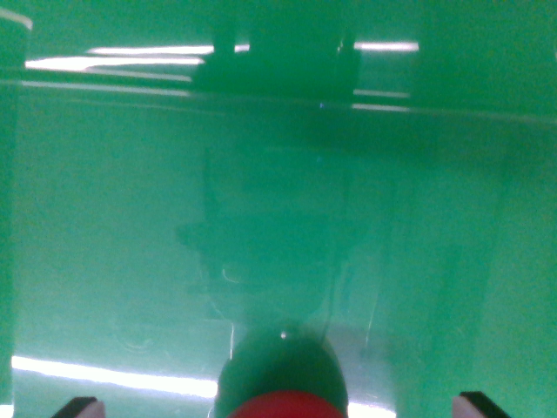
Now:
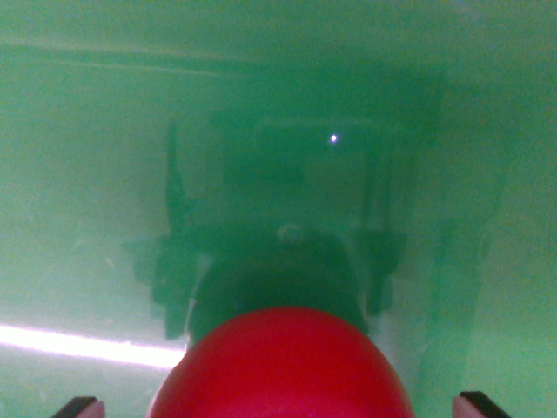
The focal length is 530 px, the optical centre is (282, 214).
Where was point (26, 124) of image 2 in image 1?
[118, 267]
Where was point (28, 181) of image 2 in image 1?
[118, 303]
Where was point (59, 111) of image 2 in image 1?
[140, 258]
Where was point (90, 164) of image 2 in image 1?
[158, 291]
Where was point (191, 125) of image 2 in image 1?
[224, 266]
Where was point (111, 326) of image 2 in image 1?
[169, 397]
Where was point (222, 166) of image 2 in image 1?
[244, 291]
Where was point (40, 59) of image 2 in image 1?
[128, 227]
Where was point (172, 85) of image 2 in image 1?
[212, 241]
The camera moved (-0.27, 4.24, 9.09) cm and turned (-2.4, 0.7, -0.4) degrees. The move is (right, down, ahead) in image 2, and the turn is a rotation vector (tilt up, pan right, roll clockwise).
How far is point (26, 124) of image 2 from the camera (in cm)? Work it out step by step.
Match in image 1: (118, 267)
Lens distortion: small
Corrected for the turn = (118, 267) rotated by (2.4, -0.7, 0.4) degrees = (111, 244)
Parallax in y = 244 - 124 = 120 px
Pixels from centre = 244 - 214 = 30 px
Depth = (focal length · move down - pixels from centre · move ahead) / parallax = (530 · 4.24 - 30 · 9.09) / 120 = (2247.2 - 272.7) / 120 = 1974.5 / 120 = 16.5 cm
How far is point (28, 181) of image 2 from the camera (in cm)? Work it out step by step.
Match in image 1: (118, 303)
Lens distortion: small
Corrected for the turn = (118, 303) rotated by (2.4, -0.7, 0.4) degrees = (111, 279)
Parallax in y = 279 - 181 = 98 px
Pixels from centre = 279 - 214 = 65 px
Depth = (focal length · move down - pixels from centre · move ahead) / parallax = (530 · 4.24 - 65 · 9.09) / 98 = (2247.2 - 590.85) / 98 = 1656.35 / 98 = 16.9 cm
